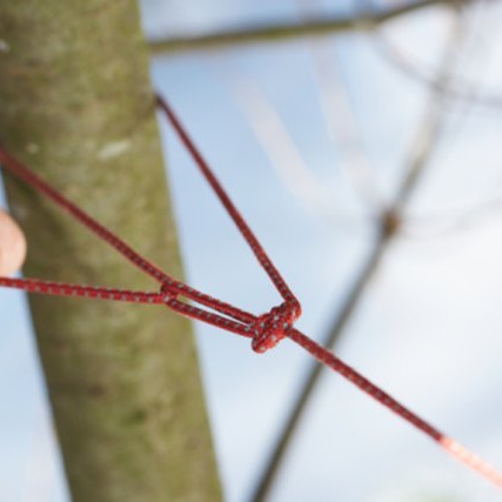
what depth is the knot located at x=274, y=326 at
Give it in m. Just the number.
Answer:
0.425
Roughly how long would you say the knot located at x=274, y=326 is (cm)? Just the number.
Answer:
1.9
